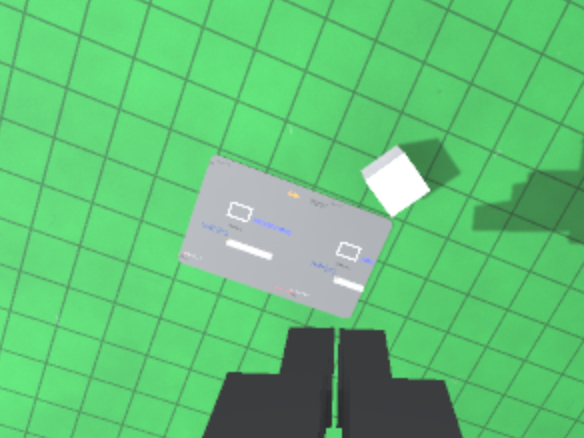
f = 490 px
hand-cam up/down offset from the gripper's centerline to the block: Up 3.4cm
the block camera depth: 19.6cm
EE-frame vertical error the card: Up 0.3cm
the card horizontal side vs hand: Left
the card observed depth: 22.2cm
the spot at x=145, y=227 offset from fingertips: Left 8.8cm, up 1.0cm, forward 7.9cm
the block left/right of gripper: Right
